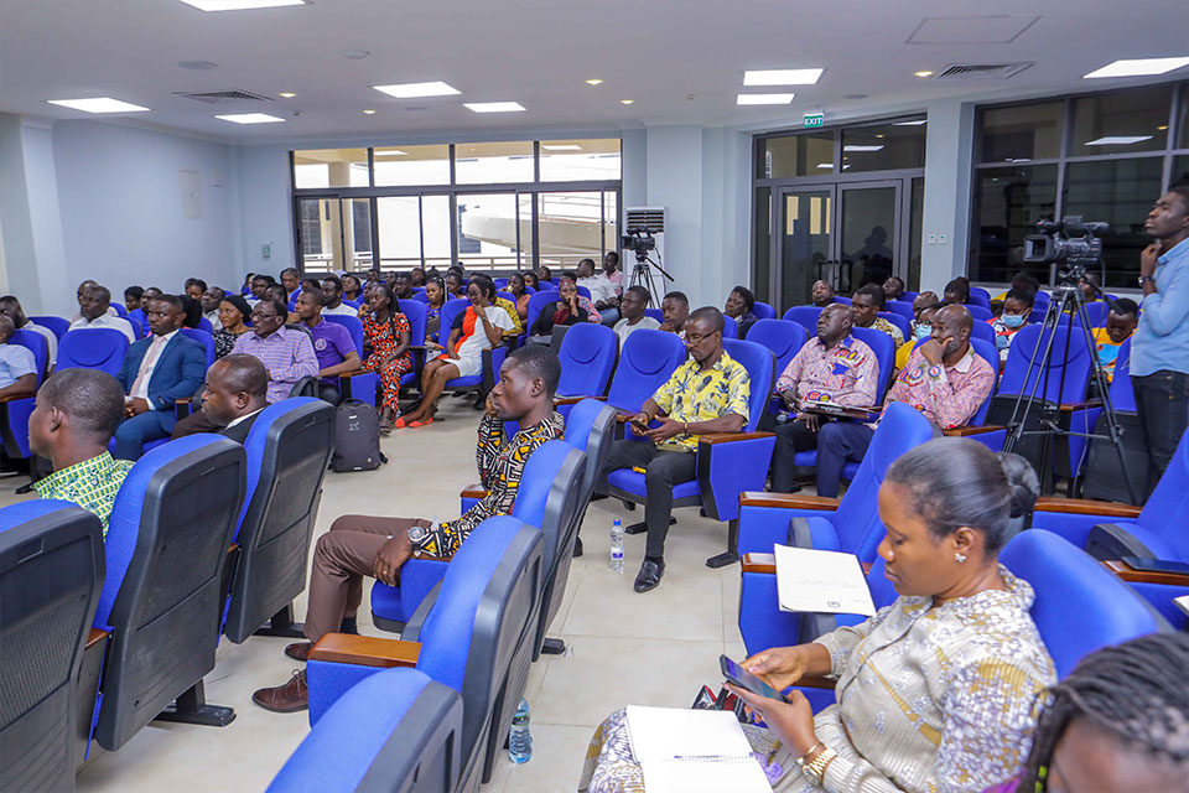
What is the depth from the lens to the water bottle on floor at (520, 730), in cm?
230.9
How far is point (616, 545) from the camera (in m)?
3.730
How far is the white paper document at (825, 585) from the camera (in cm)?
197.9
